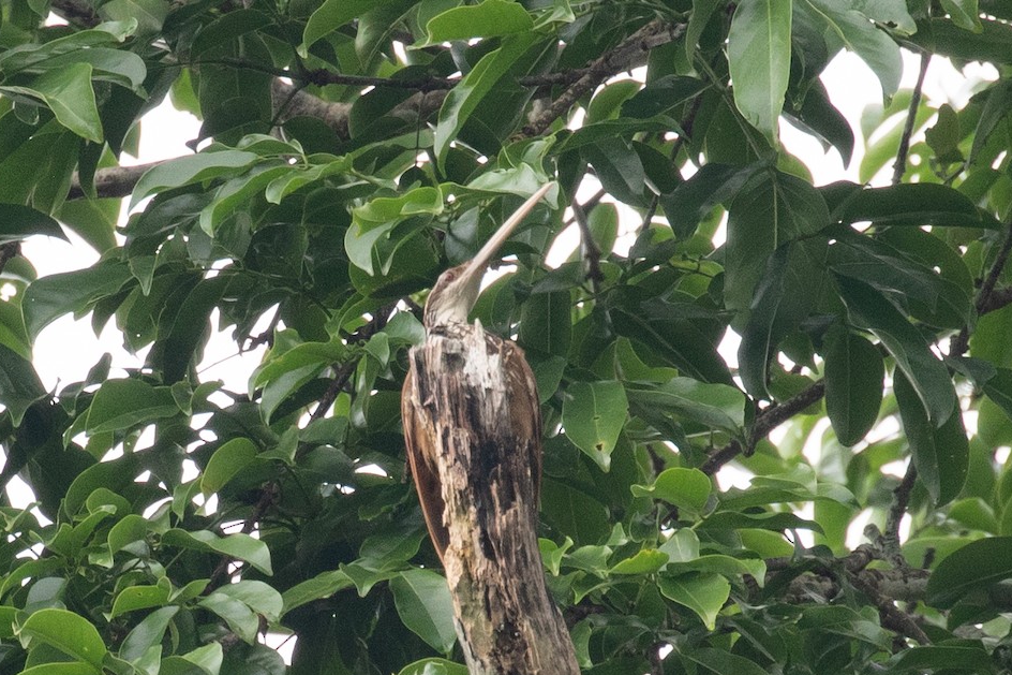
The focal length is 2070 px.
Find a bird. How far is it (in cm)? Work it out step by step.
Pixel: (499, 385)
Endpoints: (442, 560), (535, 192)
Apparent size = sqrt((535 - 442)**2 + (560 - 192)**2) = 380 px
Real size ~ 16.9 cm
Distance = focal length * real size / apparent size = 2070 * 16.9 / 380 = 92.1 cm
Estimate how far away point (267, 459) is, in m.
1.106
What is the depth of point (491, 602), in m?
0.877
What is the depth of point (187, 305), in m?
1.203
